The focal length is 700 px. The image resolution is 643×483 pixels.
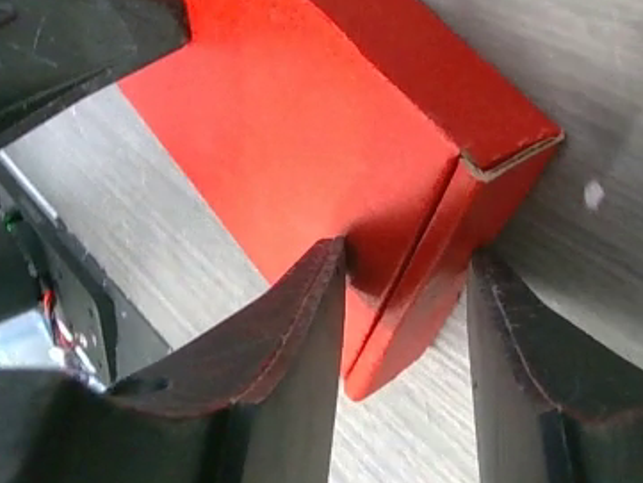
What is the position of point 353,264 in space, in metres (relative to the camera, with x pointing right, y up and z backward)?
(0.007, -0.005, -0.148)

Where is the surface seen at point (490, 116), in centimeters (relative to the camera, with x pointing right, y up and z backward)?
(2.9, 2.2, -11.8)

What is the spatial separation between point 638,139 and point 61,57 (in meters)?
0.126

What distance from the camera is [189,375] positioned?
8.3 centimetres

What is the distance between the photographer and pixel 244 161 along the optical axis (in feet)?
0.561

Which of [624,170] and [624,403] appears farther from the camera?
[624,170]

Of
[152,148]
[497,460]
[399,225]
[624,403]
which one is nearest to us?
[624,403]

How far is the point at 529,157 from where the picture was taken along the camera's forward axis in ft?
0.383

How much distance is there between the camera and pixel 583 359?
0.275 feet

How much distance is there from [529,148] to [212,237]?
0.546 ft

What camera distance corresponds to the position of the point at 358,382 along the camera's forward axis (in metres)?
0.163

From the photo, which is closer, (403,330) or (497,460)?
(497,460)

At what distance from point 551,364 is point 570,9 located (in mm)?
63

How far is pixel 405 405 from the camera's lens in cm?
20.1

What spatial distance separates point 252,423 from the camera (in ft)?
0.233

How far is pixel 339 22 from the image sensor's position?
0.411 feet

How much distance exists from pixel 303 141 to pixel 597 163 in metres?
0.060

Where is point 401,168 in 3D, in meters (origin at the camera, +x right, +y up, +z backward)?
(0.014, 0.013, -0.124)

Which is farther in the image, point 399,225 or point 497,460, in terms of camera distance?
point 399,225

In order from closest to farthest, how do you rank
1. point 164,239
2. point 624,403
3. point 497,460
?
point 624,403 < point 497,460 < point 164,239

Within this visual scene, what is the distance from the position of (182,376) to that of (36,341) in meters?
0.499

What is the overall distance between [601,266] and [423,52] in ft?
0.171

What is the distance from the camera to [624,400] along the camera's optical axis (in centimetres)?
7.0
